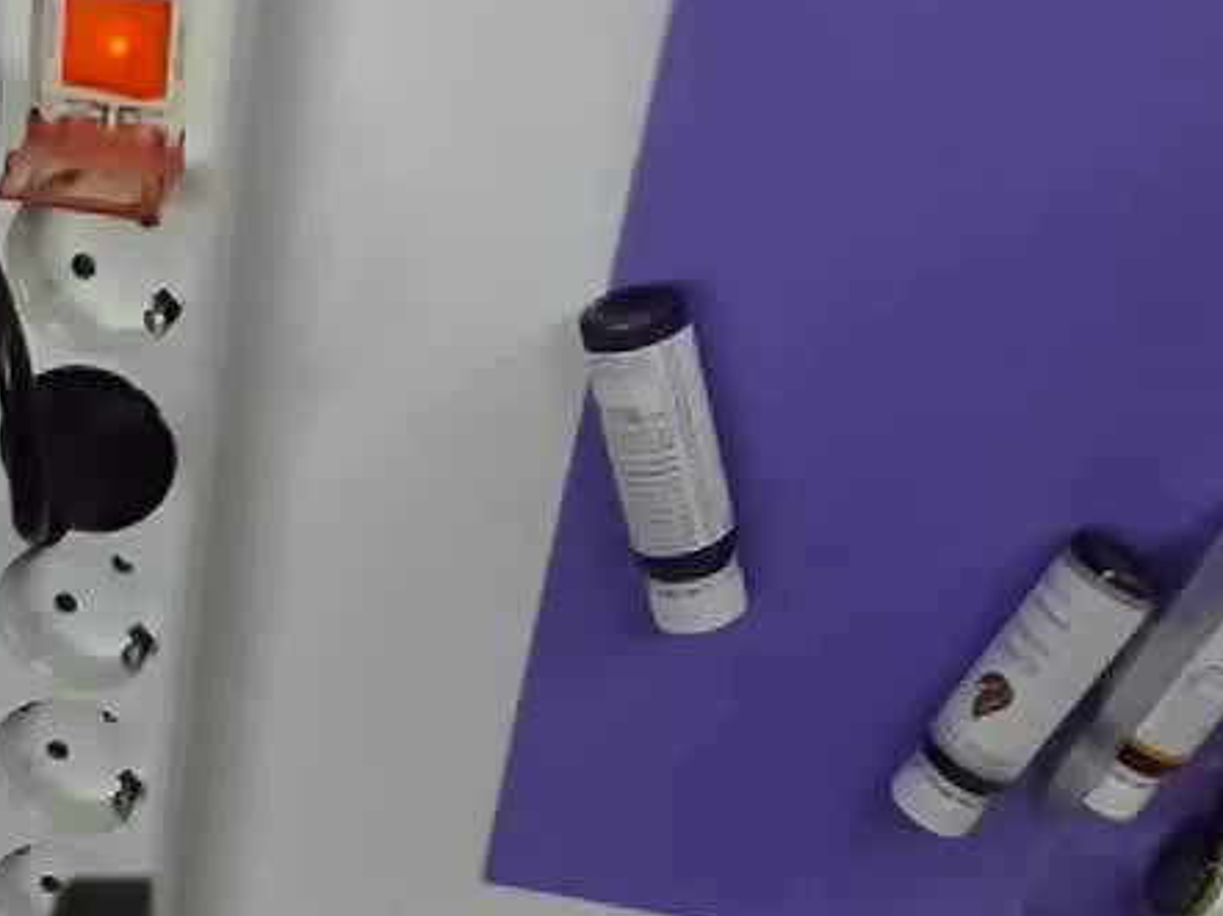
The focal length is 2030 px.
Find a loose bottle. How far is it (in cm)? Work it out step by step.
Pixel: (665, 458)
Edge pixels: (624, 290), (699, 636)
Span in the image = sqrt((699 - 624)^2 + (636 - 290)^2) = 354 px
Real span ≈ 8.3 cm
Distance from the camera = focal length * real span / span in the image = 2030 * 8.3 / 354 = 47.6 cm
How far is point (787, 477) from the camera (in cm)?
47.4
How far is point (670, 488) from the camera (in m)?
0.45
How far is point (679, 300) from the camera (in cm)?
44.3
